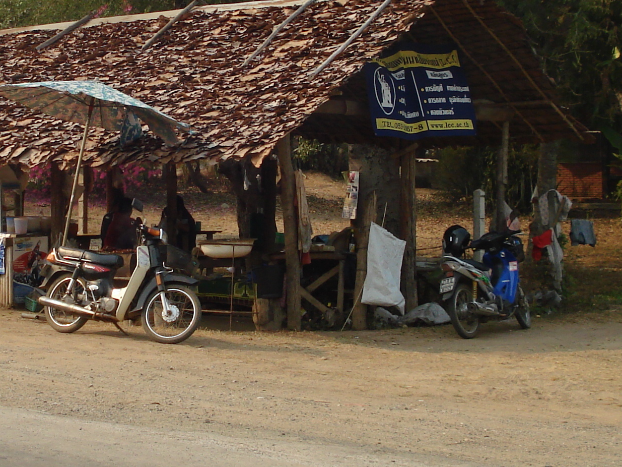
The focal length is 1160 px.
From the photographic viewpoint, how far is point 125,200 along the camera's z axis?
16644 mm

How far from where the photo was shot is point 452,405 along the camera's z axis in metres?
10.1

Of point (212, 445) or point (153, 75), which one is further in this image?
point (153, 75)

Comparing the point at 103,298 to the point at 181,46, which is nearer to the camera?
the point at 103,298

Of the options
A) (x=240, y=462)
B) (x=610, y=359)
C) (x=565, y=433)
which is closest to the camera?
(x=240, y=462)

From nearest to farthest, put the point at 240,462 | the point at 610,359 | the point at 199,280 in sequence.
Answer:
the point at 240,462 < the point at 610,359 < the point at 199,280

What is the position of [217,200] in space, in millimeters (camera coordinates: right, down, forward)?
(-2759, -971, 33914)

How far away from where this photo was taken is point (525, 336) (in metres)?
14.9

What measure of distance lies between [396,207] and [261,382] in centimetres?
647

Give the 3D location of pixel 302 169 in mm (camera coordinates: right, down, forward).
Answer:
(-283, -1990, 35796)

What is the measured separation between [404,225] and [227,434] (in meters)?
7.42

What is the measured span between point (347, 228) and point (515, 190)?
46.1ft

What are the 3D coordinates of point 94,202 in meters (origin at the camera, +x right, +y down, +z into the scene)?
(-5.10, -0.71, 27.00)

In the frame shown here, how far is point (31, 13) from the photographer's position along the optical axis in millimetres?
26500

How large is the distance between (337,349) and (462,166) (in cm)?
1812

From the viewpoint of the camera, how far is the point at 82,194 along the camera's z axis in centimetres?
1819

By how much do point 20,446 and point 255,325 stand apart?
748 cm

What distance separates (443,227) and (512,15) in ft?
45.9

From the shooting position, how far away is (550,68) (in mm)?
21353

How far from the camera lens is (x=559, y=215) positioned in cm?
1823

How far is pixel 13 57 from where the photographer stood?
59.1 feet

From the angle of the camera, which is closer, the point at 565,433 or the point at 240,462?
the point at 240,462

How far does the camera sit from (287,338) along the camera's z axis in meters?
13.8
